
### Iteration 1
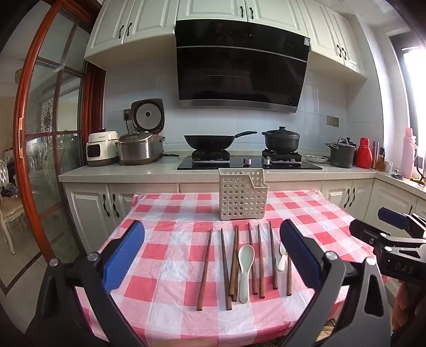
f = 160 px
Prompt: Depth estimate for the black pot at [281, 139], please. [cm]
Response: Approximately 88.6 centimeters

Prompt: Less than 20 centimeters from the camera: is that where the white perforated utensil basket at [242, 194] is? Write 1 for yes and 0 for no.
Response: 0

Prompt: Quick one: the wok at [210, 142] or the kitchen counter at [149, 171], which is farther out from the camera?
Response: The wok


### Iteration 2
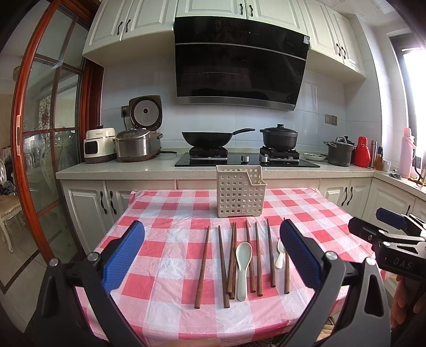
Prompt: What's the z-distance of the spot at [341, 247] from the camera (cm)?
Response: Approximately 29.9 centimeters

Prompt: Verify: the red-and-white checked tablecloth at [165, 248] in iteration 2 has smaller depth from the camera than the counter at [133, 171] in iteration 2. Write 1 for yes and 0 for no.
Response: 1

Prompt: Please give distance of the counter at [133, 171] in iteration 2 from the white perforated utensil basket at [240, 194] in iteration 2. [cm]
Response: Approximately 48.7 centimeters

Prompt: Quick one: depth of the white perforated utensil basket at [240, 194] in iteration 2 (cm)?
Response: Approximately 47.4 centimeters

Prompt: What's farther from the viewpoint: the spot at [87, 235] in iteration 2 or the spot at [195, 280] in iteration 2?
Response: The spot at [87, 235] in iteration 2

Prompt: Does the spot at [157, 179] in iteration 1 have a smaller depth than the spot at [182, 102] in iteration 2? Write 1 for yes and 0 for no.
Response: 1

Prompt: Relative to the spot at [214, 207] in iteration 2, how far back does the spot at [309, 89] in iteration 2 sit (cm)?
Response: Approximately 59.5 centimeters

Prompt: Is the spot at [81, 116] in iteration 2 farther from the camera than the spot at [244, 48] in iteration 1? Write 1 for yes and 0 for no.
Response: 1

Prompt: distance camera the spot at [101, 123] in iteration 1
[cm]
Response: Approximately 114.8 centimeters

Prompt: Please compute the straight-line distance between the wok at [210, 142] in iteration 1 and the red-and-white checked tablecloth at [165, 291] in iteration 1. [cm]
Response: Approximately 74.8 centimeters

